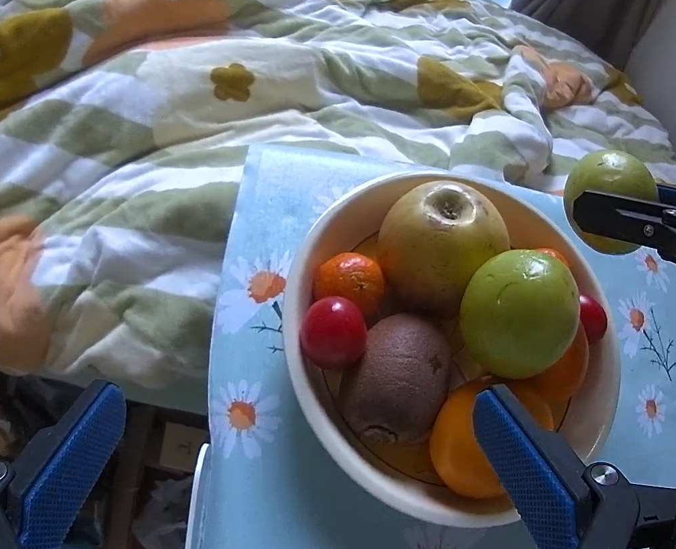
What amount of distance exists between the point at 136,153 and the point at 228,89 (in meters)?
0.163

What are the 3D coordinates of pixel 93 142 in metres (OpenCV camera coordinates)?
(-0.324, -0.177, 0.466)

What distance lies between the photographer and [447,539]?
175 mm

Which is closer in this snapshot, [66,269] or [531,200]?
[531,200]

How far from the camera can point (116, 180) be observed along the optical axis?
1.532 feet

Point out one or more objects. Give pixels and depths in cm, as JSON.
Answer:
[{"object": "tangerine", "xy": [349, 281], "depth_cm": 19.6}, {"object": "striped flower quilt", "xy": [170, 123], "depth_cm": 50.9}, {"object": "green apple", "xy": [519, 312], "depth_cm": 14.5}, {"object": "kiwi", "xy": [398, 386], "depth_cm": 16.9}, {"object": "yellowish apple", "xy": [442, 244], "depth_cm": 18.6}, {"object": "cream bowl", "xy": [304, 285], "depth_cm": 19.7}]

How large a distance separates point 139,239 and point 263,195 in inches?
8.13

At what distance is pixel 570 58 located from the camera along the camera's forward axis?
878 millimetres

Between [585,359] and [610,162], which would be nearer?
[610,162]

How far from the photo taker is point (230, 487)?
0.558ft

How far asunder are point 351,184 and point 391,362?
145mm

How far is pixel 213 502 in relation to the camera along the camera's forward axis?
0.536 feet

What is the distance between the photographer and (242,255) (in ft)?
0.768

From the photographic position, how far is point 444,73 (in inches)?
24.31

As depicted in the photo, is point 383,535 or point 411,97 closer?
point 383,535

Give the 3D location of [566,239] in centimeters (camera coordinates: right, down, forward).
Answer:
(14.9, -2.2, 24.0)

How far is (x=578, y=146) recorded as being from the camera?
2.292 feet

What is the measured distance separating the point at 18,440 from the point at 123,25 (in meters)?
0.702
